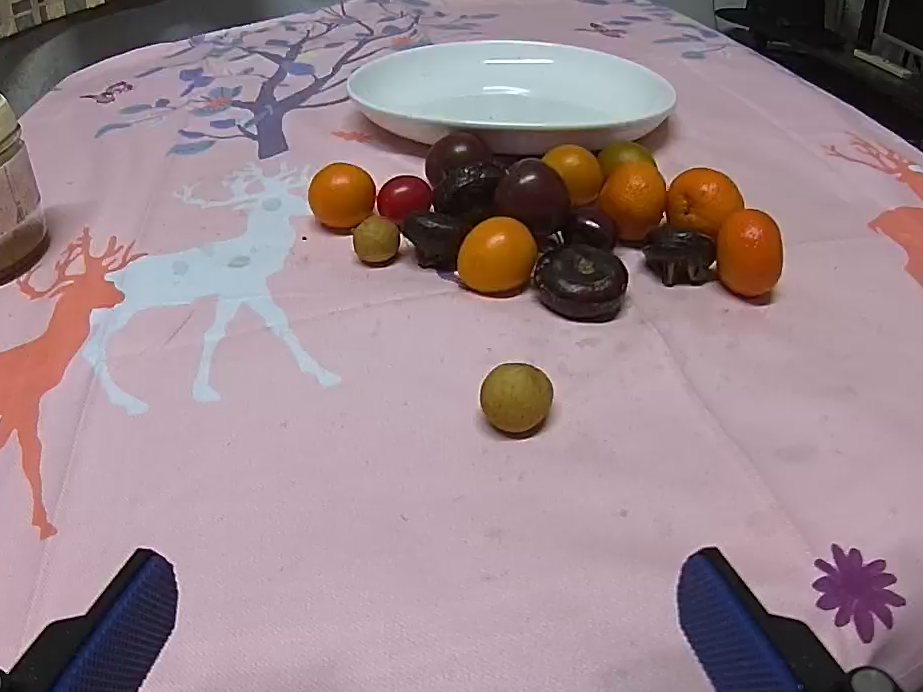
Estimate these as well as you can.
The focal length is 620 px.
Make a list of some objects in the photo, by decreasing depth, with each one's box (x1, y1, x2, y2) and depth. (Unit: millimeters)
white oval plate: [347, 40, 676, 155], 472 mm
orange citrus fruit: [598, 141, 655, 178], 334 mm
orange citrus fruit: [542, 144, 604, 206], 326 mm
orange citrus fruit: [308, 162, 377, 231], 325 mm
dark brown mushroom: [433, 162, 506, 221], 306 mm
dark brown mushroom: [401, 211, 472, 269], 294 mm
orange citrus fruit: [598, 163, 666, 243], 293 mm
orange citrus fruit: [666, 168, 745, 236], 286 mm
dark brown mushroom: [643, 226, 716, 286], 275 mm
orange citrus fruit: [457, 216, 537, 295], 273 mm
dark brown mushroom: [533, 245, 629, 322], 262 mm
orange citrus fruit: [716, 209, 784, 298], 257 mm

